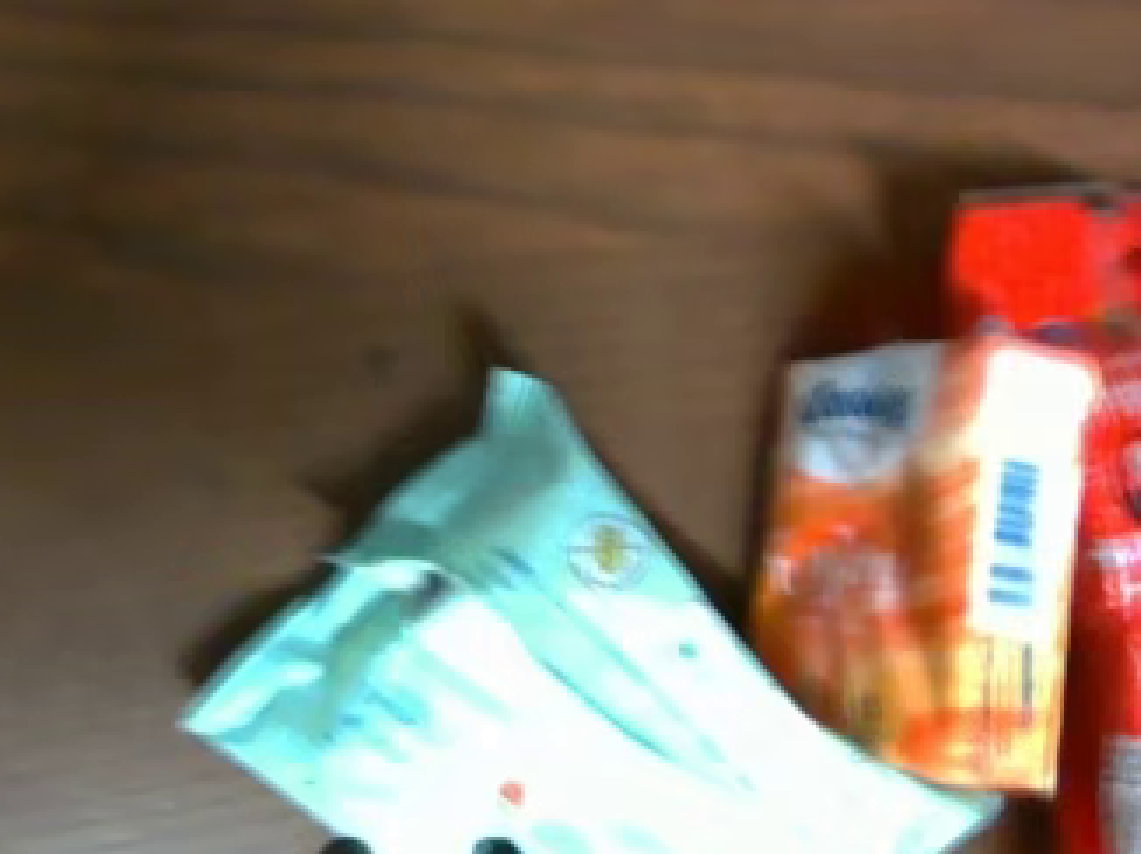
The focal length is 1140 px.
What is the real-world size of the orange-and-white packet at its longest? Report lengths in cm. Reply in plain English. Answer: At full length, the orange-and-white packet measures close to 7.2 cm.
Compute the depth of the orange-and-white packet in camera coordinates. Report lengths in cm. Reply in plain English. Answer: Measured from the camera, the orange-and-white packet is 19.2 cm away.
